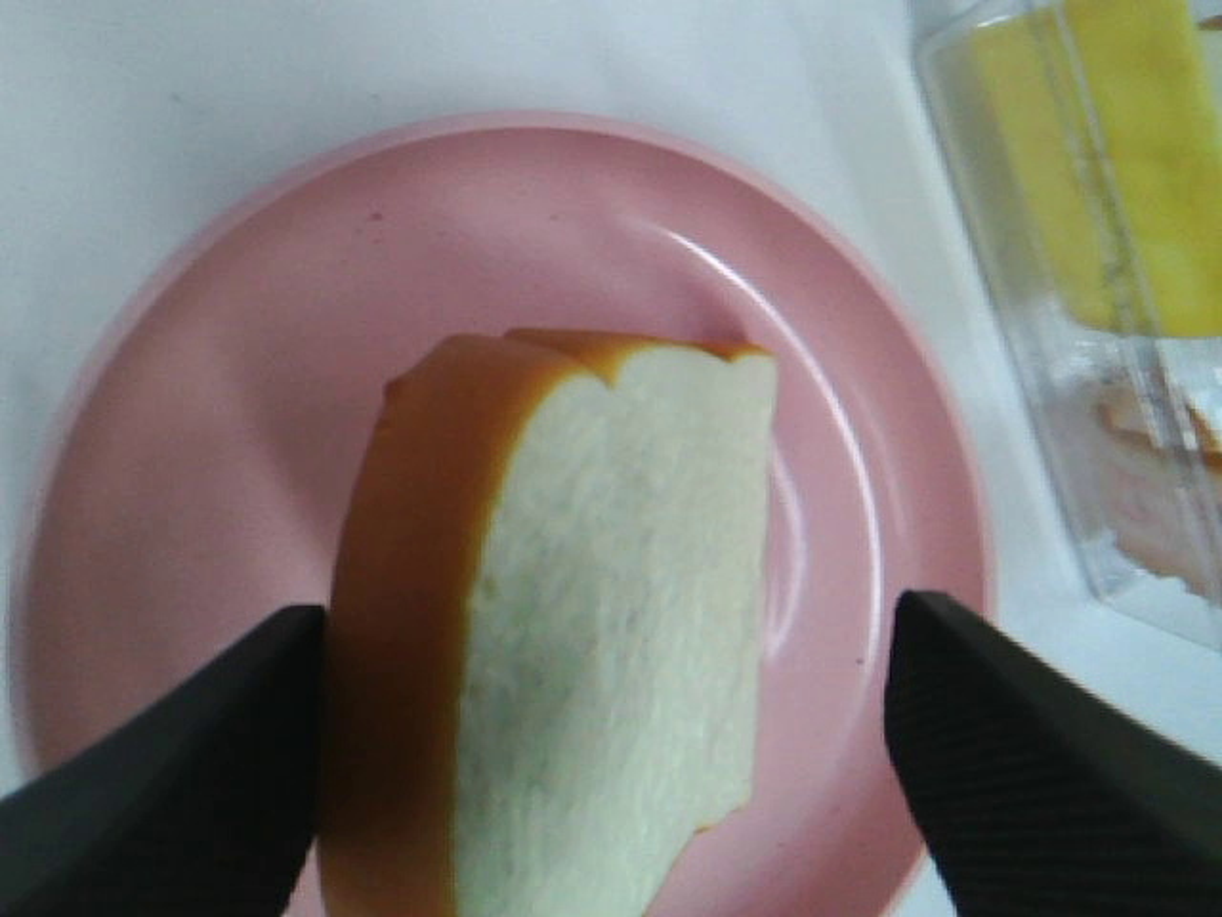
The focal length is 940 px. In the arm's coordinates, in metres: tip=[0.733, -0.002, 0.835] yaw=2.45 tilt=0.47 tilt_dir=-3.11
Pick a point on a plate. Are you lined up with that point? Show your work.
Plate: pixel (201, 469)
Where the gripper would land: (449, 535)
Gap right in the picture ≈ -0.050 m
Gap up in the picture ≈ 0.016 m
Picture right, in the arm's axes = (cos(yaw), sin(yaw)) = (cos(2.45), sin(2.45)) = (-0.770, 0.638)
Picture up, in the arm's axes = (-sin(yaw), cos(yaw)) = (-0.638, -0.770)
Move = gap right * picture right + gap up * picture up = -0.050 * (-0.770, 0.638) + 0.016 * (-0.638, -0.770) = (0.028, -0.044) m
Goal = tip + move = (0.733, -0.002) + (0.028, -0.044) = (0.761, -0.046) m
Distance to move = sqrt(0.028^2 + (-0.044)^2) = 0.052 m
Lined up (within 0.02 m)? 0.052 >= 0.02, so no
